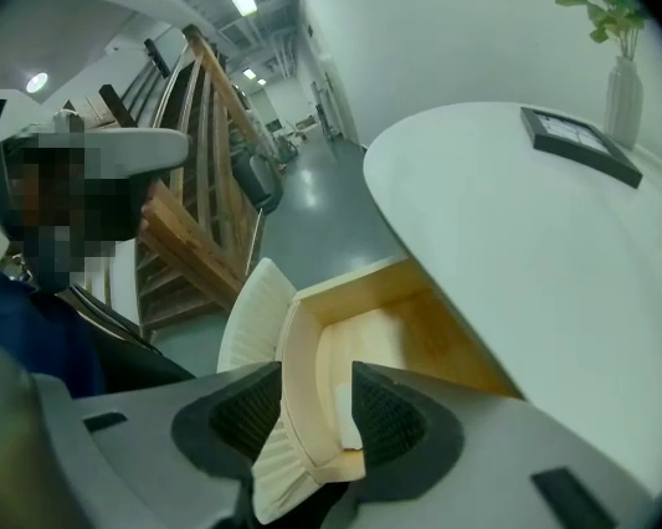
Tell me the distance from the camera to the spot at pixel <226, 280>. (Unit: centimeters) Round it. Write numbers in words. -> seventy-nine centimetres
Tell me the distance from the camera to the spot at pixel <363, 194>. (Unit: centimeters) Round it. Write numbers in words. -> one hundred fifty-nine centimetres
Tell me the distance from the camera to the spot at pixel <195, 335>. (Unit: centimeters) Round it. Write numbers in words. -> one hundred fourteen centimetres
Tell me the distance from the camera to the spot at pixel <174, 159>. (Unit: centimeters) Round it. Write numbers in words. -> nine centimetres
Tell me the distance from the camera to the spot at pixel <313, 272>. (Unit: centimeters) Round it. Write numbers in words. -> one hundred nineteen centimetres
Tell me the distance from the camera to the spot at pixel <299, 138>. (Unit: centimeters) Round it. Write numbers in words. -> three hundred seventy-two centimetres
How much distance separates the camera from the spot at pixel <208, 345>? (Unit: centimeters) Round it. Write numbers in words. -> one hundred five centimetres
